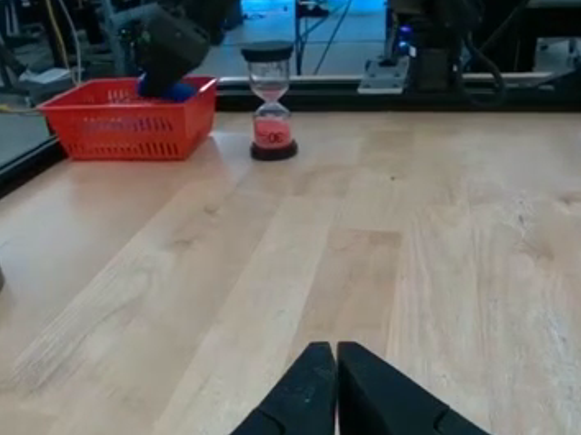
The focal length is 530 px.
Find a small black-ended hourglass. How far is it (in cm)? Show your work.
Pixel: (266, 54)
Endpoints: (266, 41), (272, 159)
Size in the image = √((272 − 266)² + (159 − 41)²) = 118 px
Actual size ≈ 10.2 cm
Depth = focal length × actual size ÷ size in the image = 530 × 10.2 ÷ 118 = 45.8 cm
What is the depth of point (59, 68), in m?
4.017
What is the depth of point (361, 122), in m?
0.570
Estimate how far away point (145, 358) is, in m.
0.270
